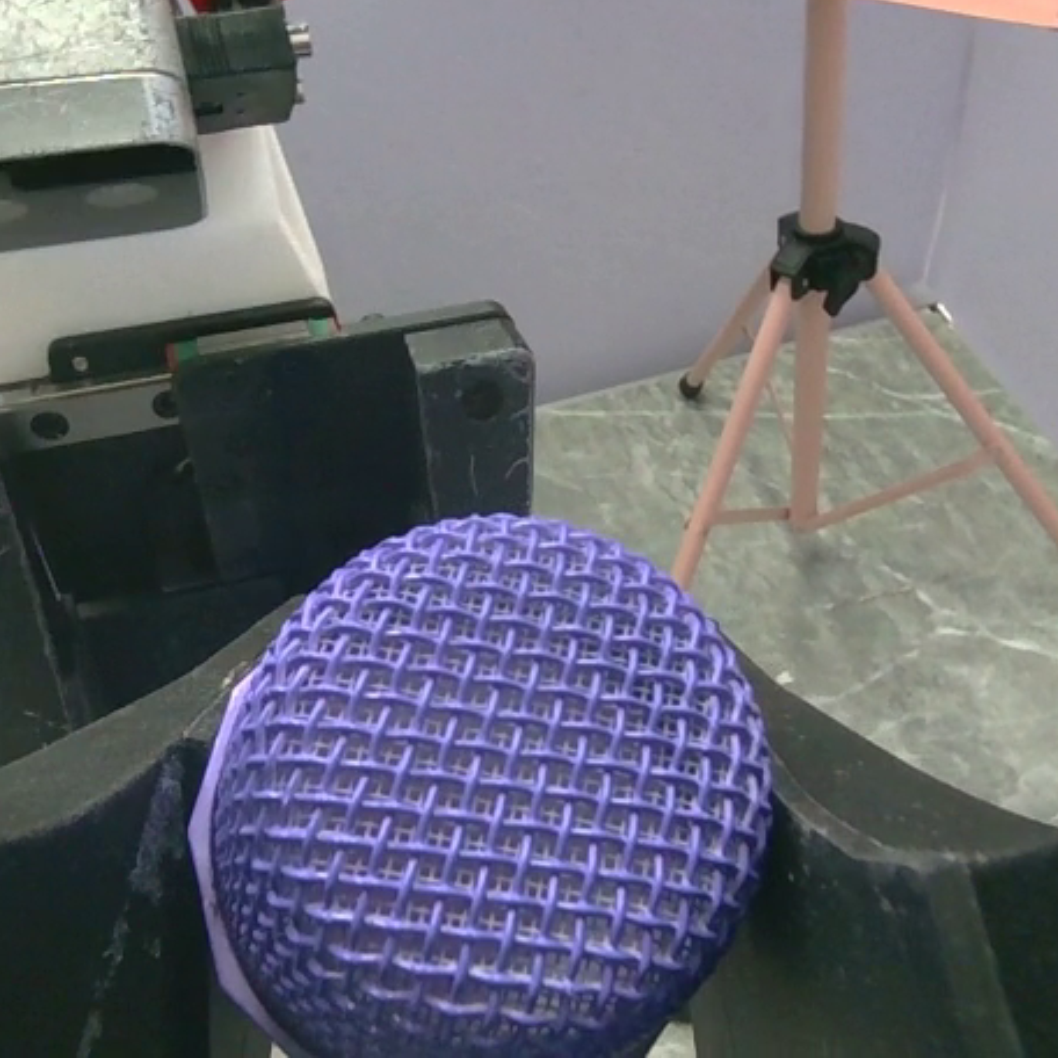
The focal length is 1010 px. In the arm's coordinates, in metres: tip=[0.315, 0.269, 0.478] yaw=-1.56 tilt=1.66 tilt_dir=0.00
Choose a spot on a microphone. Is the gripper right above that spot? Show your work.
Microphone: at (481, 815)
Where the gripper would land: below the picture
Offset right in the picture: about 0.008 m
Offset up in the picture: about -0.053 m (measured in the arm's xy plane; from this camera angle, the point appears above the landing spot)
Picture right, in the arm's axes = (cos(yaw), sin(yaw)) = (cos(-1.56), sin(-1.56)) = (0.011, -1.000)
Picture up, in the arm's axes = (-sin(yaw), cos(yaw)) = (1.000, 0.011)
Move = offset right * picture right + offset up * picture up = 0.008 * (0.011, -1.000) + (-0.053) * (1.000, 0.011) = (-0.053, -0.009) m
New position = tip + move = (0.315, 0.269) + (-0.053, -0.009) = (0.262, 0.260) m
Length of the move = sqrt((-0.053)^2 + (-0.009)^2) = 0.054 m
Lined up (within 0.02 m)? 0.054 >= 0.02, so no
